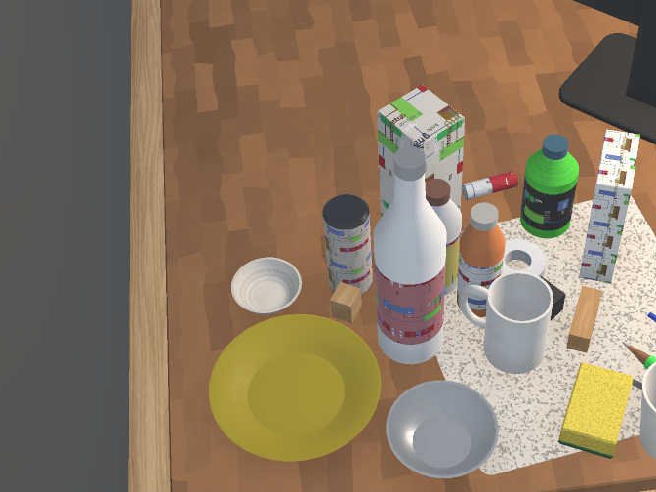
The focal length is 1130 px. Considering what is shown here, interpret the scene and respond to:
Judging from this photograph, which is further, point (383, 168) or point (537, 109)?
point (537, 109)

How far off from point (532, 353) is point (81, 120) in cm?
99.7

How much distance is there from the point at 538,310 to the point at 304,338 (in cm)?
27.0

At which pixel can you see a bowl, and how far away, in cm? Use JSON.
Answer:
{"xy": [442, 429], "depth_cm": 123.4}

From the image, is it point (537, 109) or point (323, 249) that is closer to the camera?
point (323, 249)

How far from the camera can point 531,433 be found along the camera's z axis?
122.8 centimetres

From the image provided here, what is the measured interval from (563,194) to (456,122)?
0.172 meters

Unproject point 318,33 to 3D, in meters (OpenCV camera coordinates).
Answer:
(-0.014, -0.314, 1.674)

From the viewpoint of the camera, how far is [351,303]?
1313 millimetres

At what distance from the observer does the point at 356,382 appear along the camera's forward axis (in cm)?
127.2

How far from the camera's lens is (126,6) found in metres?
2.709

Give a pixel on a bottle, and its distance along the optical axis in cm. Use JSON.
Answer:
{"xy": [410, 266], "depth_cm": 115.6}

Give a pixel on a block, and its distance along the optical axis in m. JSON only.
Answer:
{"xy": [584, 319], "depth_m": 1.285}

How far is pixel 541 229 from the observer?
138.9 centimetres

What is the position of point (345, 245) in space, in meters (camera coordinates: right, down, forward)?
(0.019, -0.001, 1.280)

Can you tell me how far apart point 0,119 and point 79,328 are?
1.395ft

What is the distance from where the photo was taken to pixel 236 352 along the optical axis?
129.9cm

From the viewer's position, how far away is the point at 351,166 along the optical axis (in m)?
1.498

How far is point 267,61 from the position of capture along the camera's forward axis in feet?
5.381
